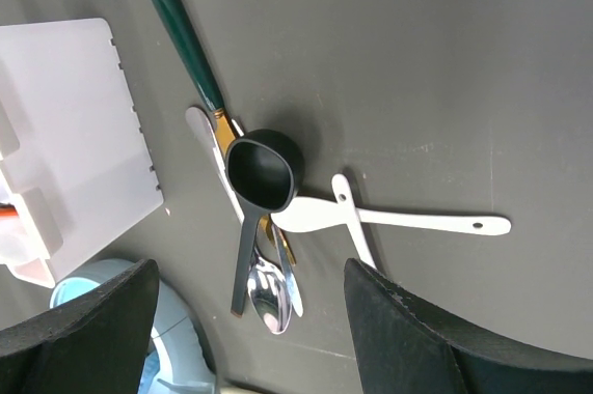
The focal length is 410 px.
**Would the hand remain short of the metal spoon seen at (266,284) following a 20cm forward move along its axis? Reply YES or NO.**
NO.

